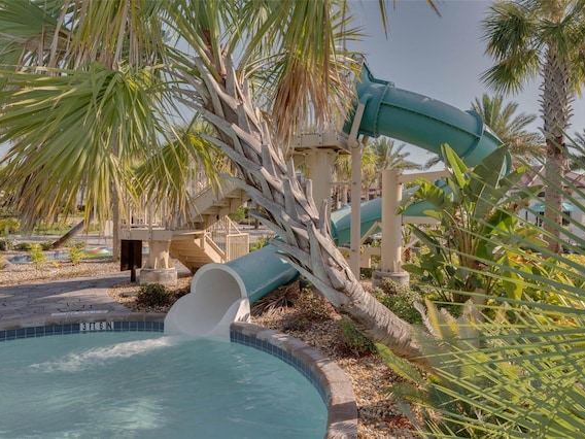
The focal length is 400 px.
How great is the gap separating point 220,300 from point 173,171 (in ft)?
11.9

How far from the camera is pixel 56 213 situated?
4017 mm

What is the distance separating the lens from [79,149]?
135 inches

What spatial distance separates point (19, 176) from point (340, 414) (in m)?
3.76

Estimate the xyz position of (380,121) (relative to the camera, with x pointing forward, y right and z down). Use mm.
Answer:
(9067, 2018, -2251)

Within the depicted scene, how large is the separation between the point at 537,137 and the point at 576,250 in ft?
91.2

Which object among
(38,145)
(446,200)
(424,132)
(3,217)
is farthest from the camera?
(3,217)

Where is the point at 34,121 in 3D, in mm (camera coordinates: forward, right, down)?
(3422, -2217, -846)

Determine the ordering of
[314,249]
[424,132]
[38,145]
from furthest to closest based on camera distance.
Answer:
1. [424,132]
2. [314,249]
3. [38,145]

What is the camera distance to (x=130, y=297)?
34.2 ft

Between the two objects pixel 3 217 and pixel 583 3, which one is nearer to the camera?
pixel 583 3

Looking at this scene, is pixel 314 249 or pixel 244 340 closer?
pixel 314 249

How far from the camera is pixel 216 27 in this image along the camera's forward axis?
13.9 feet

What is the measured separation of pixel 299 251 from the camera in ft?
14.2

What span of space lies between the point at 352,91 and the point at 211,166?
8.67ft

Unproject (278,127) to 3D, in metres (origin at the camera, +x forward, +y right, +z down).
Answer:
(5.43, -0.19, -1.26)

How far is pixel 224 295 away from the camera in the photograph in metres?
9.67

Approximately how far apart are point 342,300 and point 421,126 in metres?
5.76

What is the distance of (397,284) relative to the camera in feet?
29.5

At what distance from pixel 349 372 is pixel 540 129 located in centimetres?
500

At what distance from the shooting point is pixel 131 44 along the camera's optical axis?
12.0ft

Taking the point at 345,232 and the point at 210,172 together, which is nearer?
the point at 210,172

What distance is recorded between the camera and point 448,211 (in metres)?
5.96
